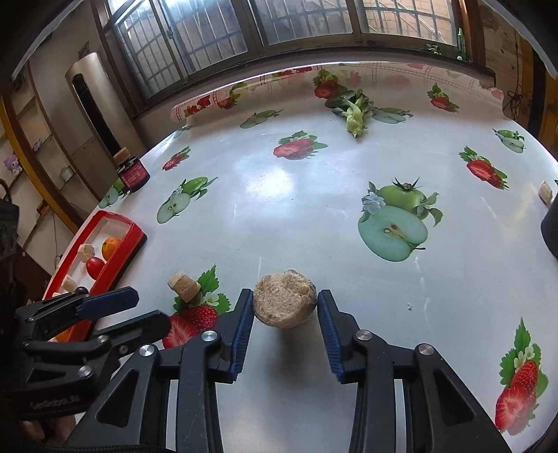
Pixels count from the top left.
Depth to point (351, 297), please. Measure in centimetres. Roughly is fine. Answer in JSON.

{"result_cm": 14}

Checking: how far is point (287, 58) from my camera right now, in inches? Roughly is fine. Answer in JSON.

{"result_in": 35}

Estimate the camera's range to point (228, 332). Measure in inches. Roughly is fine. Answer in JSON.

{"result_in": 3}

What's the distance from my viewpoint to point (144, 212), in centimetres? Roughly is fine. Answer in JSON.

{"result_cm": 29}

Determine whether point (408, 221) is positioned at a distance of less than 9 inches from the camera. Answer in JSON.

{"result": true}

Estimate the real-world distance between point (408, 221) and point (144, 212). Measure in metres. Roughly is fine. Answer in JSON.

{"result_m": 0.35}

